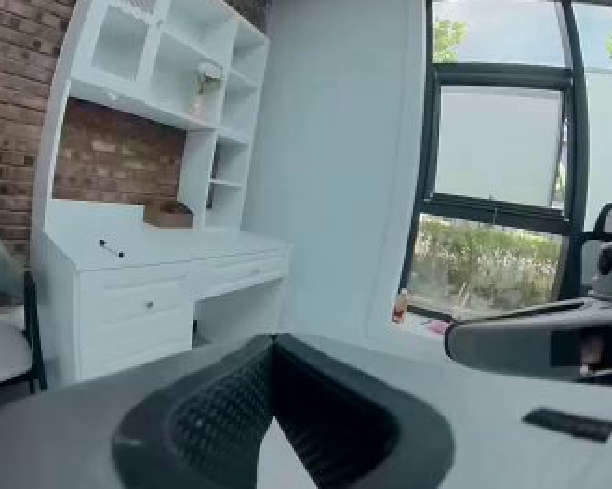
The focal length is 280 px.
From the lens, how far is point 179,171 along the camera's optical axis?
1.439 m

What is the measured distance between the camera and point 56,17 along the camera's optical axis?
64.2 centimetres

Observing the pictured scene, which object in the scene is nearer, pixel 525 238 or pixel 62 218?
pixel 62 218

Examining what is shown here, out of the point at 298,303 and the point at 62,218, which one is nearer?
the point at 62,218

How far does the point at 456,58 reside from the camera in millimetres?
1459

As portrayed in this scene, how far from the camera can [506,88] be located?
54.91 inches

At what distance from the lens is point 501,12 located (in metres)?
1.279

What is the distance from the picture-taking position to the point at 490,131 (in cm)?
148.9

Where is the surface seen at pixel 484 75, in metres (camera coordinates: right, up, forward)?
(1.114, 0.966, 1.391)

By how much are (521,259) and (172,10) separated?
7.578 ft

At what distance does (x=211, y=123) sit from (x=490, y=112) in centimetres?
163.2

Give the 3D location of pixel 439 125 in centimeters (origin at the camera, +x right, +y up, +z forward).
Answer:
(86.1, 71.8, 161.0)

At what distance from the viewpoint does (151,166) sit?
1278mm

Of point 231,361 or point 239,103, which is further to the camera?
point 239,103

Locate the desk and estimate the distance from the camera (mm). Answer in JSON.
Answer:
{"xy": [157, 266], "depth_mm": 739}

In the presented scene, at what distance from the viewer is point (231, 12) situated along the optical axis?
111.2 cm

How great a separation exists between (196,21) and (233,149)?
0.760 metres

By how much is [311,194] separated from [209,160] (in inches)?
24.83
